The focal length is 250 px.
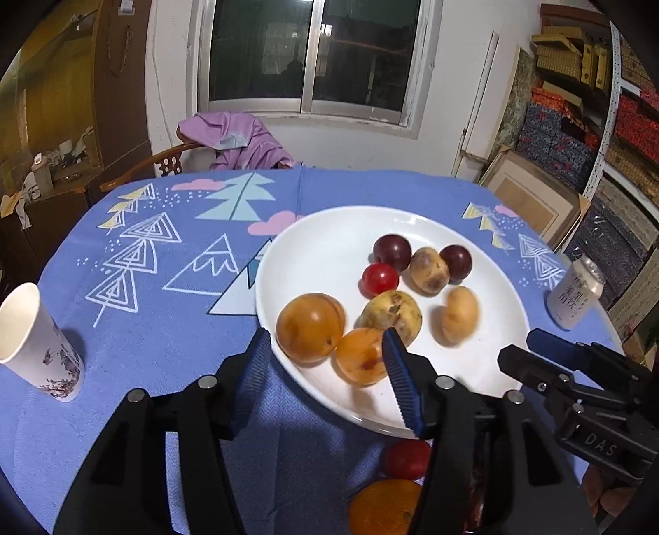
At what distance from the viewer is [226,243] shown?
0.27 metres

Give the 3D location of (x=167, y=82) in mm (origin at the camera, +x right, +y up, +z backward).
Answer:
(-735, 877, -755)

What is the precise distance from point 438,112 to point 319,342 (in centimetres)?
138.9

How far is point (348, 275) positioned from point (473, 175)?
148.2 centimetres

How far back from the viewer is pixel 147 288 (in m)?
0.21

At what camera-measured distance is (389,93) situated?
1074mm

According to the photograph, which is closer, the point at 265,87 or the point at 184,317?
the point at 184,317

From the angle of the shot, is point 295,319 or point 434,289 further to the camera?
point 434,289

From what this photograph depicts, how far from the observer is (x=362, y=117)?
1.15m

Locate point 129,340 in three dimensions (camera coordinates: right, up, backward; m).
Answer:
(-0.170, -0.060, -0.166)

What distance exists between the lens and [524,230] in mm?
388

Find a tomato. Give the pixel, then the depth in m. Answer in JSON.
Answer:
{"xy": [408, 459], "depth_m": 0.110}

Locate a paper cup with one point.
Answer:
(33, 342)

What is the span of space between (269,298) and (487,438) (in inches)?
6.37

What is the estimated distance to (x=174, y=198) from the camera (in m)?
0.33

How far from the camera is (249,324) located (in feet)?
0.65

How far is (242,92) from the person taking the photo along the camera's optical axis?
1.01 m

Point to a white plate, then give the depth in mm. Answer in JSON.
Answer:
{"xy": [330, 231], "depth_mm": 270}

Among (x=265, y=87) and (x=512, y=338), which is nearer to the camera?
(x=512, y=338)

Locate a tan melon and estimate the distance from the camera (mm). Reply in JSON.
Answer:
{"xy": [310, 327], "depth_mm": 142}

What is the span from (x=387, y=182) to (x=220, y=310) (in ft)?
1.19
